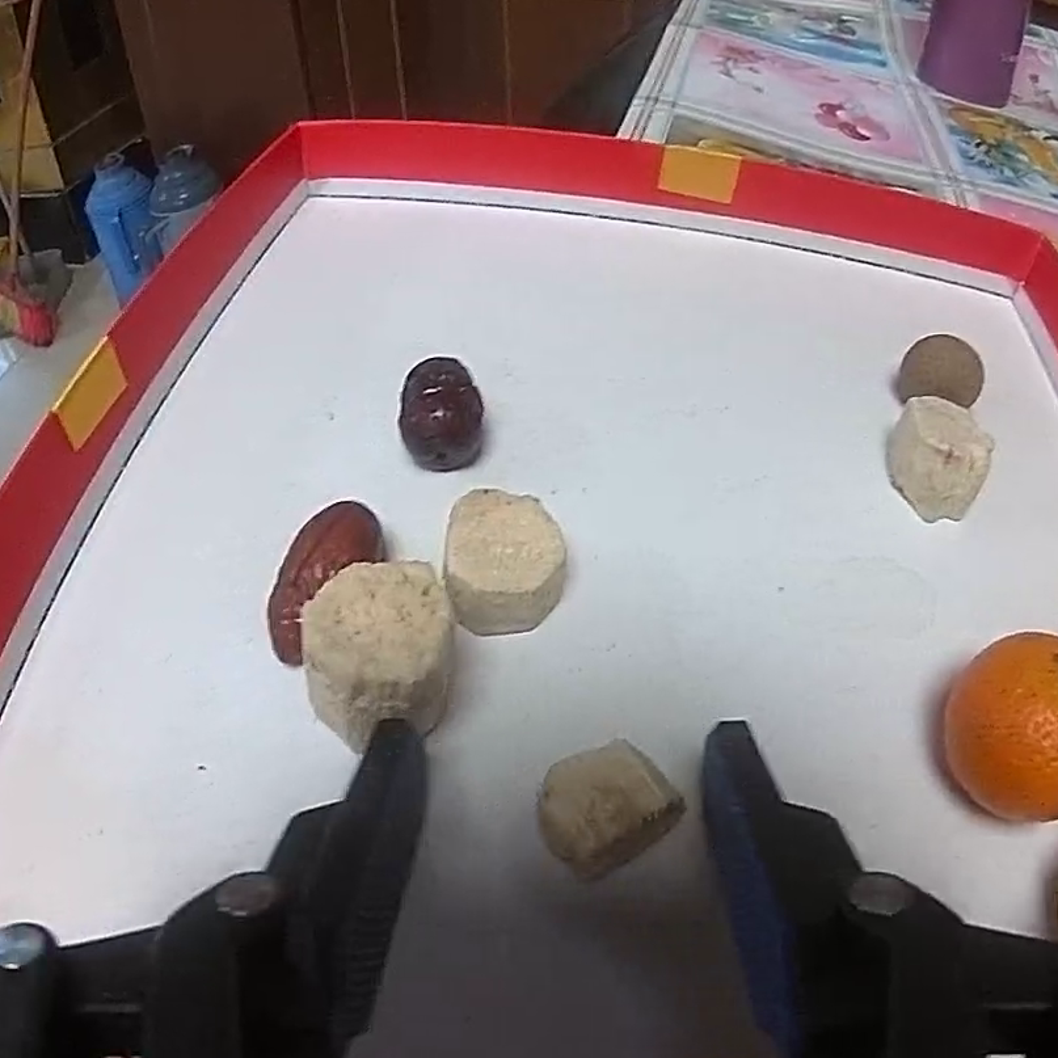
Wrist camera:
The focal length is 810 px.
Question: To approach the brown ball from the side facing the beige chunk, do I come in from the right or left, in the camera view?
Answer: left

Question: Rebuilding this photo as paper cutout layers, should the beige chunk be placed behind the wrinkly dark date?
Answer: no

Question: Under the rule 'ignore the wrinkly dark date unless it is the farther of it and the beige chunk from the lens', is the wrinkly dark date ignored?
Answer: no

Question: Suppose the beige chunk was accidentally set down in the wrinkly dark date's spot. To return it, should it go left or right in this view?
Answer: right

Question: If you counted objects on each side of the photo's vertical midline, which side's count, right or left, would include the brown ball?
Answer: right

